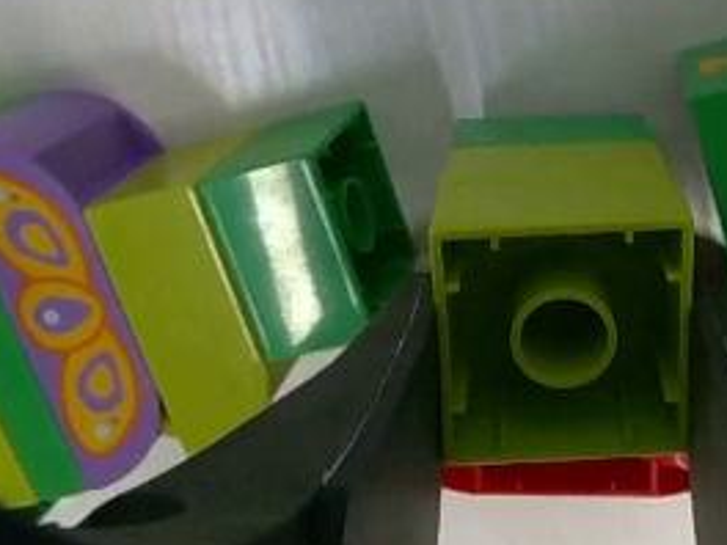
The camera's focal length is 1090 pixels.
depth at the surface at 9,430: 19.7 cm
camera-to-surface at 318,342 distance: 17.8 cm
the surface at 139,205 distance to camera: 17.5 cm
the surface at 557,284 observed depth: 12.8 cm
